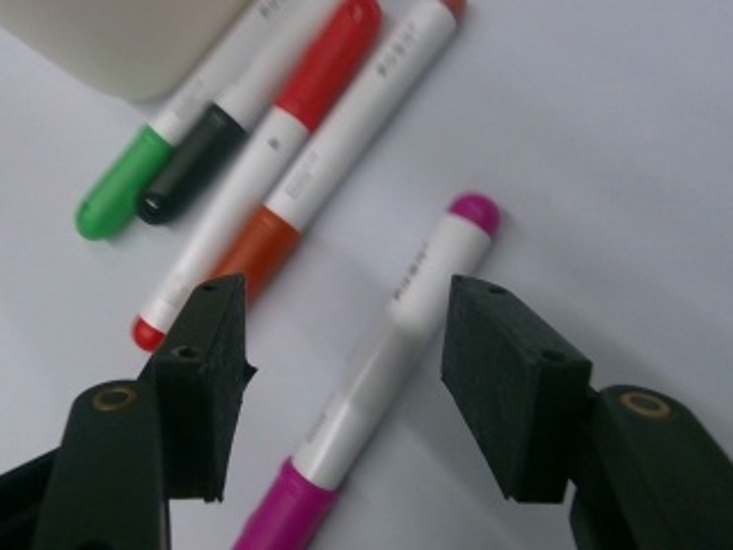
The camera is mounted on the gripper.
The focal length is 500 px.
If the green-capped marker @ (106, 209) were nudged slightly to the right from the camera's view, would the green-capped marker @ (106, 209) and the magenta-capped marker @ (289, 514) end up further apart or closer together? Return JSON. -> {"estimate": "closer together"}
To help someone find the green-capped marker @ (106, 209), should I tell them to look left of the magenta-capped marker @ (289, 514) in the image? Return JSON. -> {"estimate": "yes"}
